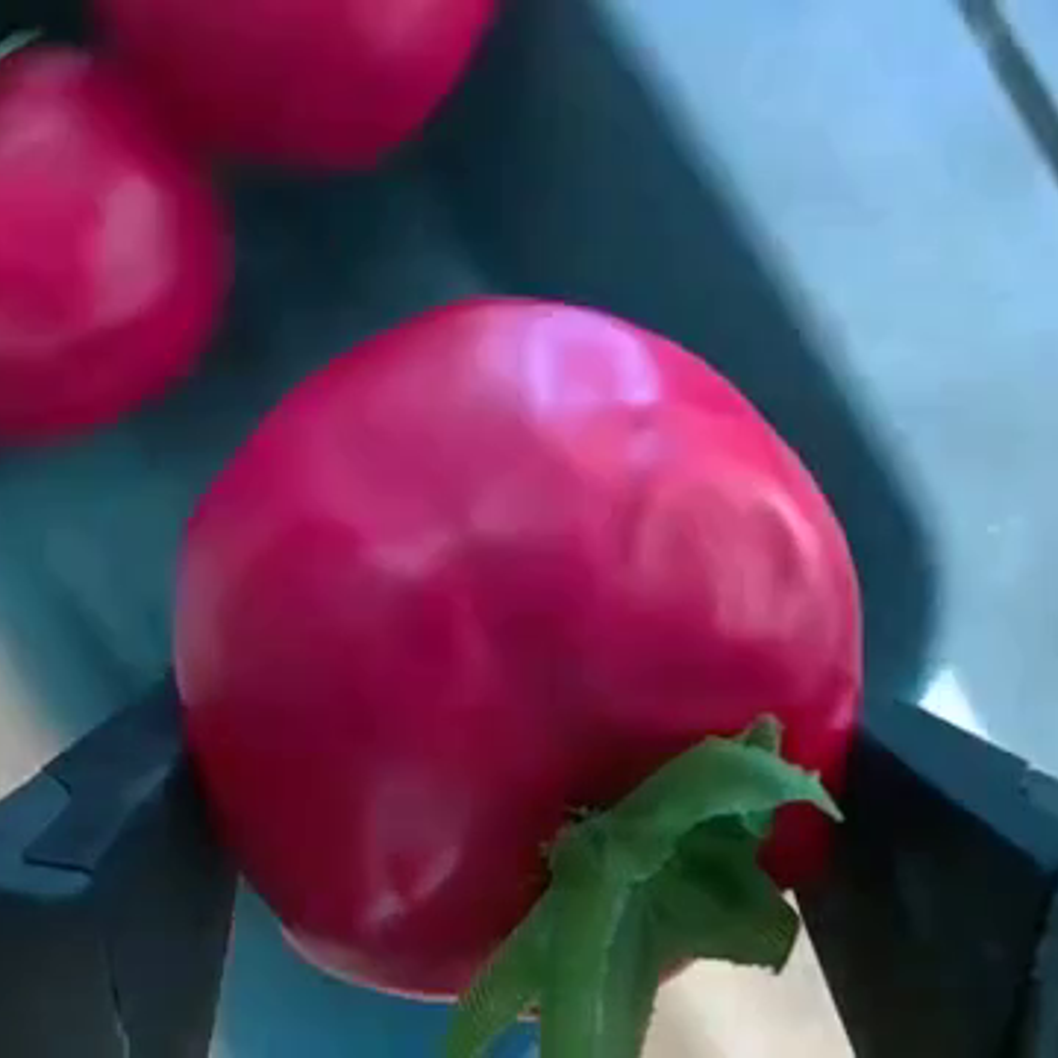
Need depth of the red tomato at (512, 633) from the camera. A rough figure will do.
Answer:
0.07 metres
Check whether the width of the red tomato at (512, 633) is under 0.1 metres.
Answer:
yes
